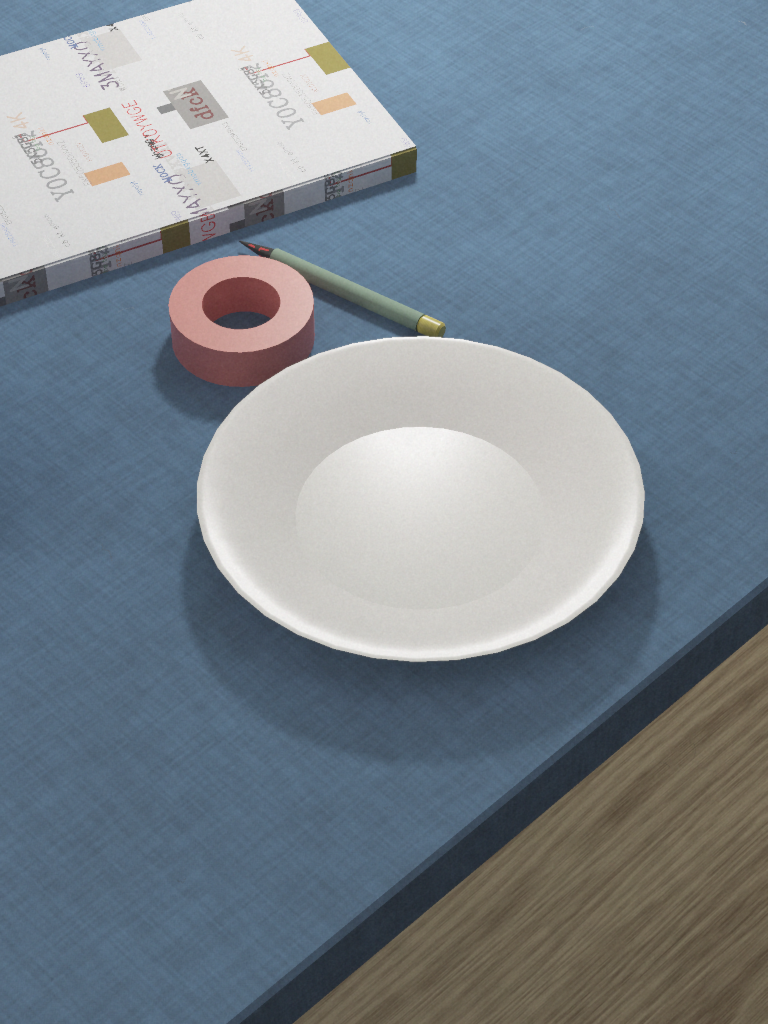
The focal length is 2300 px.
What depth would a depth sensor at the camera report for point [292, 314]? The camera is 929 mm from point [292, 314].
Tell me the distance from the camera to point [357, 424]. Roughly 904 mm from the viewpoint.
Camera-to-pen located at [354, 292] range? The camera is 957 mm from the pen located at [354, 292].
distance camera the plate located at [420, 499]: The camera is 880 mm from the plate located at [420, 499].
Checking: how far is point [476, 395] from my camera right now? 909 mm or so.
